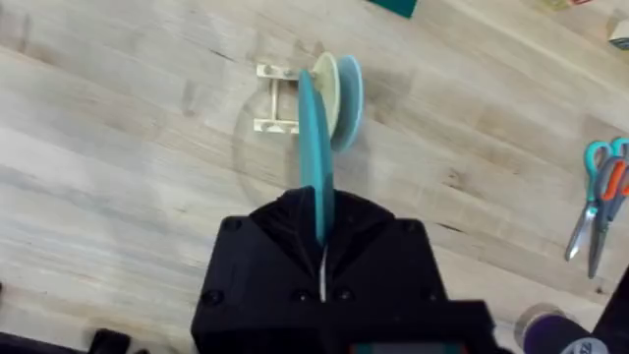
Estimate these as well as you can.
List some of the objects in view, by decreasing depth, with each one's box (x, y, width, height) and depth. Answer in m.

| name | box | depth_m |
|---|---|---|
| scissors | [565, 138, 64, 123] | 0.555 |
| scissors | [588, 156, 41, 122] | 0.553 |
| light blue plate | [331, 56, 33, 96] | 0.399 |
| cream plate | [313, 52, 27, 85] | 0.394 |

